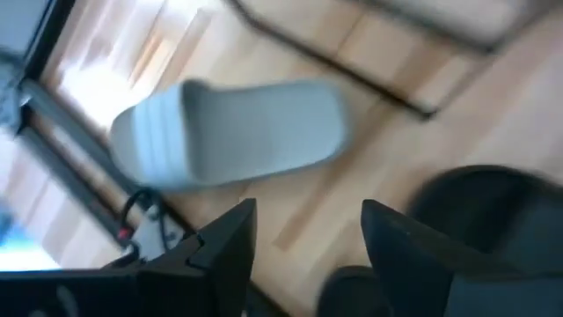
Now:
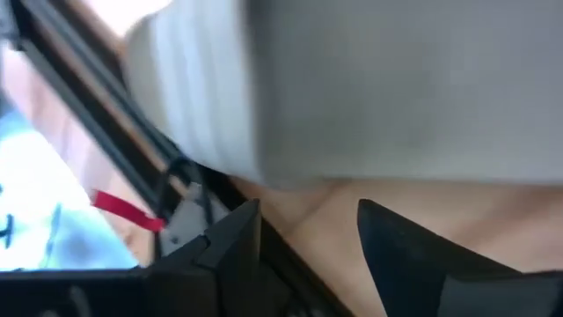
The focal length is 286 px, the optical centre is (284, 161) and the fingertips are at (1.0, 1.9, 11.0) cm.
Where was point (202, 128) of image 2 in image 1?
[160, 158]
